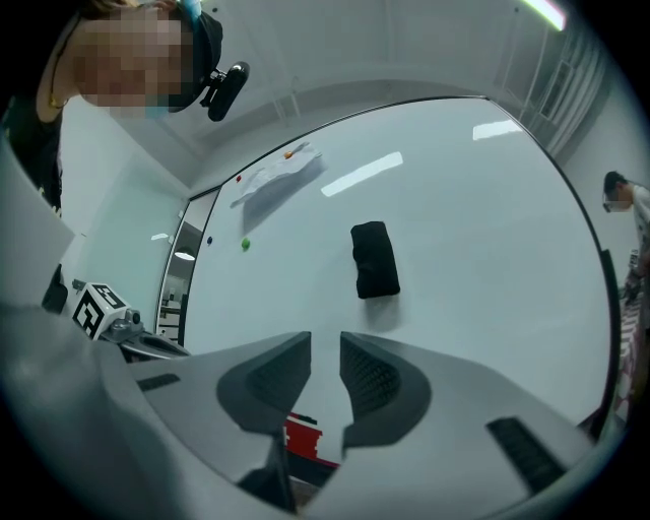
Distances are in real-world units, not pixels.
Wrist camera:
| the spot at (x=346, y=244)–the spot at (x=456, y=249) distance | 170 millimetres |
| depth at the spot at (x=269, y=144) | 1319 millimetres |
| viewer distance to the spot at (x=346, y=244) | 257 millimetres |
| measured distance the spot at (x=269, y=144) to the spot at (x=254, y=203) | 1381 millimetres |
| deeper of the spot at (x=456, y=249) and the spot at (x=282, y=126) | the spot at (x=282, y=126) |
